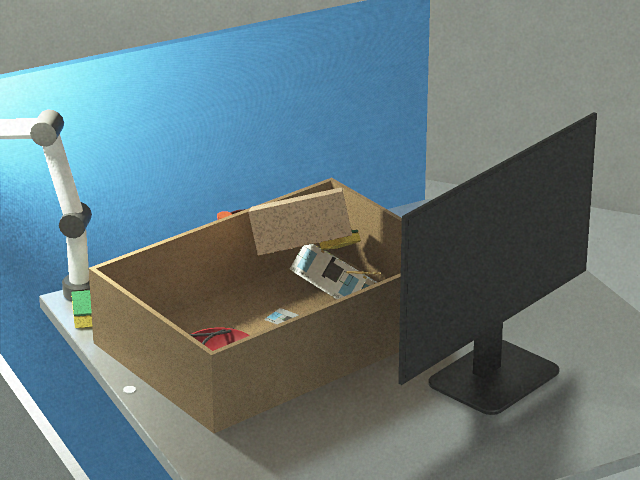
The box near (300, 221) lies at roughly 13.3 ft from the camera.
The sponge near (341, 241) lies at roughly 13.8 ft from the camera.
Looking at the spot at pixel (375, 19) and the monitor near (494, 267), the one further back is the spot at pixel (375, 19).
In camera coordinates, the spot at pixel (449, 179) has a depth of 22.1 ft.
From the box near (300, 221) to the sponge near (341, 241) it is 0.6 ft.
